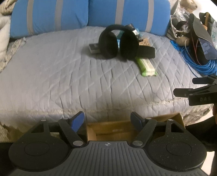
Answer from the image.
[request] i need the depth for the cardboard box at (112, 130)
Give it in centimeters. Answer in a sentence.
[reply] Relative to the camera, the cardboard box at (112, 130) sits at a depth of 24.1 cm.
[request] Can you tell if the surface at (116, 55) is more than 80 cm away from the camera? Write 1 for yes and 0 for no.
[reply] 0
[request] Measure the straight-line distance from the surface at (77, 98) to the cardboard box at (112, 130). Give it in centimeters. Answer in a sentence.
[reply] The vector from the surface at (77, 98) to the cardboard box at (112, 130) has a length of 12.4 cm.
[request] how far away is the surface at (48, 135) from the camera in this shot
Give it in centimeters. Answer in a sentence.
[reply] From the lens, the surface at (48, 135) is about 6.0 cm away.
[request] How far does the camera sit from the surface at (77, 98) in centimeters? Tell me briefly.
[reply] The surface at (77, 98) sits 26.1 cm from the camera.
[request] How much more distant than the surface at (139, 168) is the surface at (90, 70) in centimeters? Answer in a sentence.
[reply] Depth-wise, the surface at (90, 70) exceeds the surface at (139, 168) by 28.0 cm.
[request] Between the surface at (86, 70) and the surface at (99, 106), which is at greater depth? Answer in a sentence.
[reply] From the camera's viewpoint, the farther of the surface at (86, 70) and the surface at (99, 106) is the surface at (86, 70).
